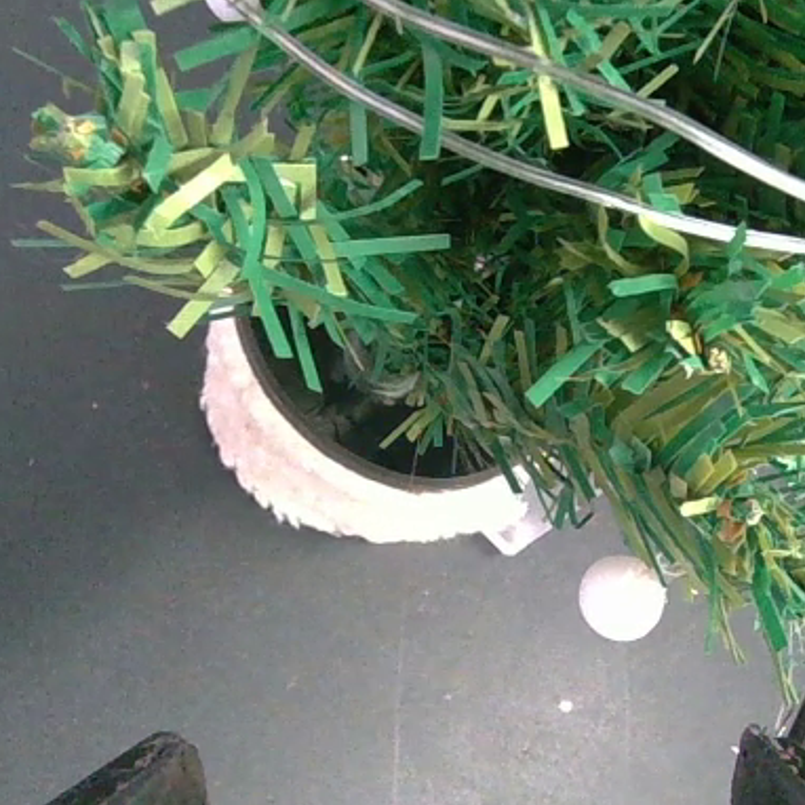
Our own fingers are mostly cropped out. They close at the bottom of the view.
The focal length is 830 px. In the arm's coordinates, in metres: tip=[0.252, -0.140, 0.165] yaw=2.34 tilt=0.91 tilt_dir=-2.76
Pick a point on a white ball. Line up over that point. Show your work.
White ball: at (620, 588)
Where the gripper would land: (225, 802)
Offset right in the picture ≈ 0.133 m
Offset up in the picture ≈ 0.077 m
Picture right, in the arm's axes = (cos(yaw), sin(yaw)) = (cos(2.34), sin(2.34)) = (-0.696, 0.718)
Picture up, in the arm's axes = (-sin(yaw), cos(yaw)) = (-0.718, -0.696)
Move = offset right · picture right + offset up · picture up = 0.133 · (-0.696, 0.718) + 0.077 · (-0.718, -0.696) = (-0.148, 0.042) m
Target = tip + move = (0.252, -0.140) + (-0.148, 0.042) = (0.104, -0.098) m
Distance to move = √((-0.148)² + 0.042²) = 0.154 m
Lined up before the move (within 0.02 m)? 0.154 ≥ 0.02, so no
